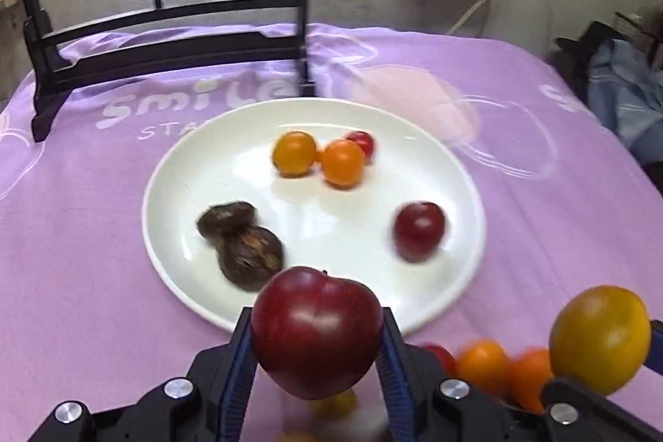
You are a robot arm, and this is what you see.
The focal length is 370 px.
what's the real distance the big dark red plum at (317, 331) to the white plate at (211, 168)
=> Around 25.3 centimetres.
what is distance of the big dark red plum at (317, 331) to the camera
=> Around 9.3 centimetres.
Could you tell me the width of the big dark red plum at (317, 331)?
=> Around 3.7 centimetres.
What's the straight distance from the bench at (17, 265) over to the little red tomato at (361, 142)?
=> Around 32.2 centimetres.
